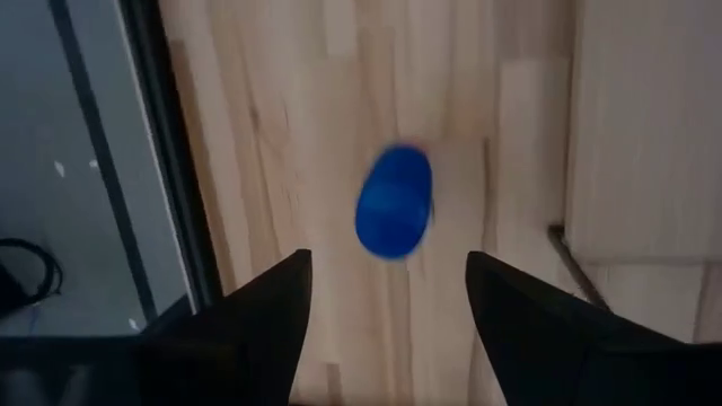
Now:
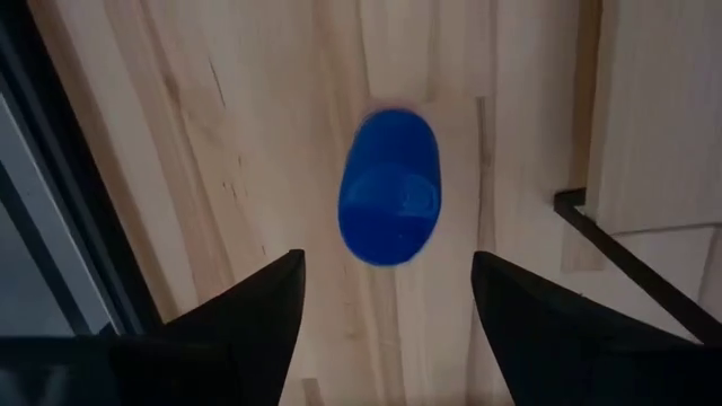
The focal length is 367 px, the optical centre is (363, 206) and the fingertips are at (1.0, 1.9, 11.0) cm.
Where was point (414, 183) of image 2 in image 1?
[414, 197]
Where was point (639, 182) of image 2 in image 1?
[605, 218]
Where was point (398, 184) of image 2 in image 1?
[403, 198]
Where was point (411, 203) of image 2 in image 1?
[410, 211]
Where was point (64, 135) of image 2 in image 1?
[178, 145]
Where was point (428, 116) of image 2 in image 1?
[439, 151]
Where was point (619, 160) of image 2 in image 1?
[587, 199]
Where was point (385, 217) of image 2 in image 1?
[389, 219]
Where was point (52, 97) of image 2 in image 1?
[175, 117]
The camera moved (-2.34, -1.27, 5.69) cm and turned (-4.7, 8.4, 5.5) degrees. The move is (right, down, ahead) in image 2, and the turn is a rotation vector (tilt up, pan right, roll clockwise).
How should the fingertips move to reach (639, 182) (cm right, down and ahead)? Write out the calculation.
In image 1: (605, 218)
Lens distortion: small
Corrected for the turn = (605, 218) rotated by (4.7, -8.4, -5.5) degrees = (533, 169)
Disparity in x = 533 − 639 = -106 px
Pixels from centre = 533 − 363 = 170 px
Depth = (focal length × move right − pixels from centre × move ahead) / disparity = (367 × (-2.34) − 170 × 5.69) / (-106) = (-858.78 − 967.3) / (-106) = -1826.08 / (-106) = 17.2 cm
Right of the camera ≈ 13.1 cm
Down from the camera ≈ -1.2 cm
Offset = (right, down, depth) − fingertips = (13.1, -1.2, 17.2) − (1.0, 1.9, 11.0) = (12.1, -3.1, 6.2) cm
Would closing now pinch that exact spot? no
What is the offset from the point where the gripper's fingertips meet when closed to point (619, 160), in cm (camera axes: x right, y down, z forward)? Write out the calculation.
In image 1: (587, 199)
Lens distortion: small
Corrected for the turn = (587, 199) rotated by (4.7, -8.4, -5.5) degrees = (517, 153)
Disparity in x = 517 − 619 = -102 px
Pixels from centre = 517 − 363 = 154 px
Depth = (focal length × move right − pixels from centre × move ahead) / disparity = (367 × (-2.34) − 154 × 5.69) / (-102) = (-858.78 − 876.26) / (-102) = -1735.04 / (-102) = 17.0 cm
Right of the camera ≈ 12.0 cm
Down from the camera ≈ -2.2 cm
Offset = (right, down, depth) − fingertips = (12.0, -2.2, 17.0) − (1.0, 1.9, 11.0) = (11.0, -4.1, 6.0) cm
Would closing now pinch that exact spot? no
